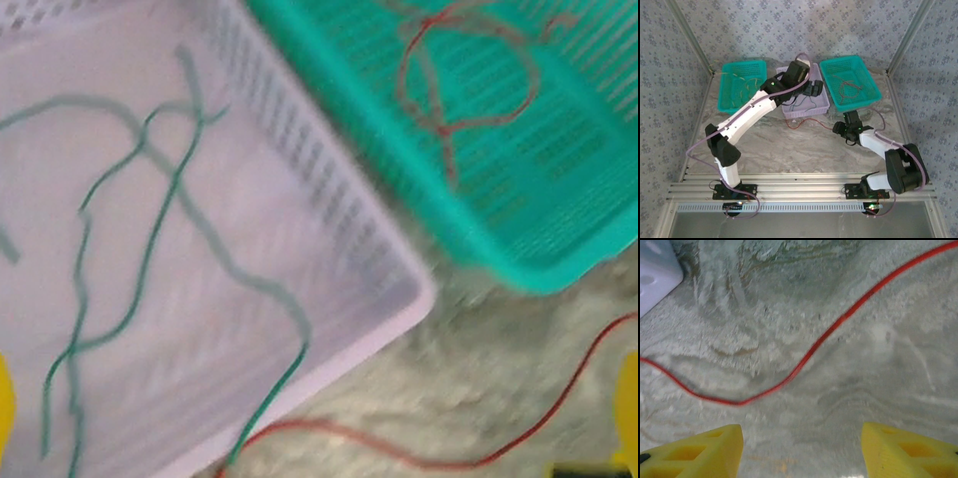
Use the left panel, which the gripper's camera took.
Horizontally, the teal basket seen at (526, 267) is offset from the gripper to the right.
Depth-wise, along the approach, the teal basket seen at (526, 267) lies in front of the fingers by 21 centimetres.
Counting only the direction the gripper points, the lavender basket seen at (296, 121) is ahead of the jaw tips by 29 centimetres.
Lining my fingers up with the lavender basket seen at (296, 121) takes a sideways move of 1 centimetre to the left.
